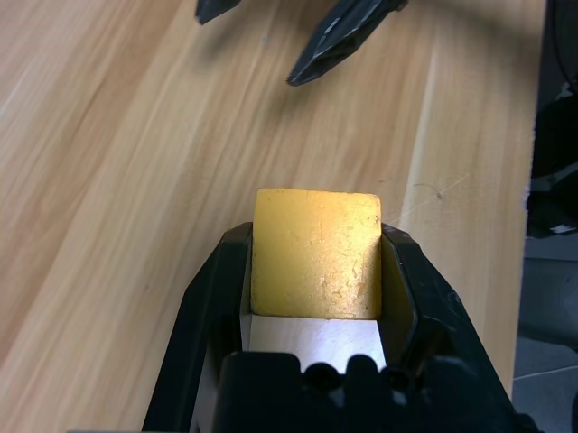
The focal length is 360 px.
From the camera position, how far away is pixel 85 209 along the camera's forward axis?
0.25 meters

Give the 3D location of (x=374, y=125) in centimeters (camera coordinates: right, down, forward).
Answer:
(6.7, -7.4, 28.0)

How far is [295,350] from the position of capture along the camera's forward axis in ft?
0.75

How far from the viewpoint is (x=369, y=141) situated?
0.904ft

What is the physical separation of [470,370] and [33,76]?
350mm

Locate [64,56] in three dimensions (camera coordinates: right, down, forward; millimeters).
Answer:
(-183, -133, 287)

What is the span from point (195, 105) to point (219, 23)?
84 mm

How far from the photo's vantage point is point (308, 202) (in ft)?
0.38

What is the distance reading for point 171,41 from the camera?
295 millimetres

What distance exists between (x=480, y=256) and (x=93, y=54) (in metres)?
0.34

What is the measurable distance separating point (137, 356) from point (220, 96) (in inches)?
7.79

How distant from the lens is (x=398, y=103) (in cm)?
28.7

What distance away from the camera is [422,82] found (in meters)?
0.29

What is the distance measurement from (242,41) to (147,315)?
0.23 metres

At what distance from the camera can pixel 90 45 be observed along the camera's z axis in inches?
11.47

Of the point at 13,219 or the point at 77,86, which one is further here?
the point at 77,86

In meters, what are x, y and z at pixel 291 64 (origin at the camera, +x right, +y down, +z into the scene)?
(0.002, -0.128, 0.294)

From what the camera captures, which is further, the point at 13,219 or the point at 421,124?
the point at 421,124

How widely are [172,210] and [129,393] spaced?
119mm

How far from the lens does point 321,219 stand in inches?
4.45

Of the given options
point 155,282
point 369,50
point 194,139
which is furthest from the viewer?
point 369,50

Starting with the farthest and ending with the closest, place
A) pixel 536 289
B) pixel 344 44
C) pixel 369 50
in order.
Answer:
pixel 536 289
pixel 369 50
pixel 344 44

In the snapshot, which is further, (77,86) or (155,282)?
(77,86)
